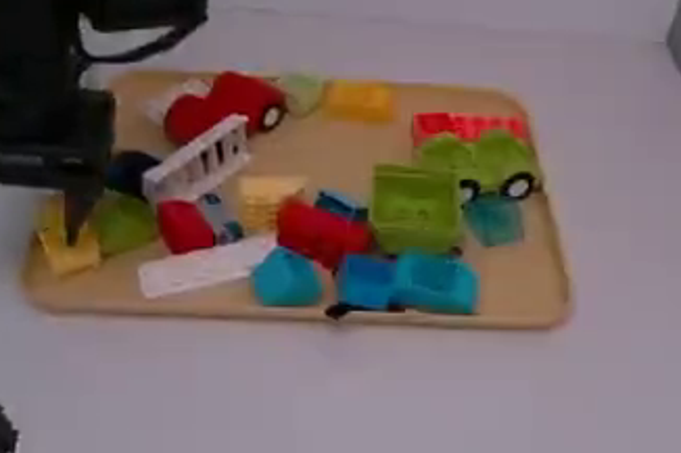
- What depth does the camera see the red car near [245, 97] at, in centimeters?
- 68.2 centimeters.
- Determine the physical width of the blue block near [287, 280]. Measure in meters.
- 0.043 meters.
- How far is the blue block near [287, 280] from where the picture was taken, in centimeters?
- 54.1 centimeters.
